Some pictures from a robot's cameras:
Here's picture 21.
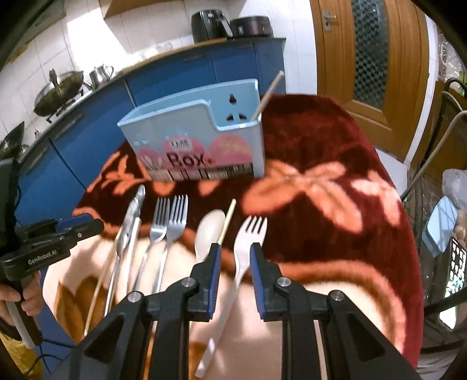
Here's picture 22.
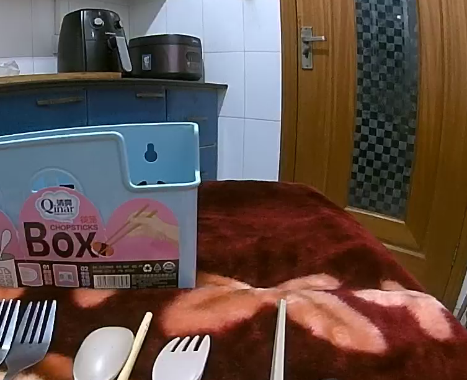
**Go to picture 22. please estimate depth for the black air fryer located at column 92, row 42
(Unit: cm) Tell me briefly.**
Close to 121.7 cm.

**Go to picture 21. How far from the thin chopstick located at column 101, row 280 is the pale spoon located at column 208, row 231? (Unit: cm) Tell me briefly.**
Around 16.2 cm, point to point.

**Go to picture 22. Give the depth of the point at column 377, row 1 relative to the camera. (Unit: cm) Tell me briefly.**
130.5 cm or so.

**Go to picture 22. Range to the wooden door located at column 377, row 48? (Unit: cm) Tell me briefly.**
I'd estimate 135.5 cm.

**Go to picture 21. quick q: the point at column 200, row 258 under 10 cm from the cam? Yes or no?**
no

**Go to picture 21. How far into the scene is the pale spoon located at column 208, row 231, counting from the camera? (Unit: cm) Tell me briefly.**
Roughly 18.1 cm.

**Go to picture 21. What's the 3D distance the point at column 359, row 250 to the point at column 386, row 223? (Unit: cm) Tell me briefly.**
About 5.5 cm, straight-line.

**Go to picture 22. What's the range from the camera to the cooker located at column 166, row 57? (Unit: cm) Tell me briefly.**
It's 146.2 cm away.

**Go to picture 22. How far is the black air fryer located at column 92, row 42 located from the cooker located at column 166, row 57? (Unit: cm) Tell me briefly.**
32.7 cm

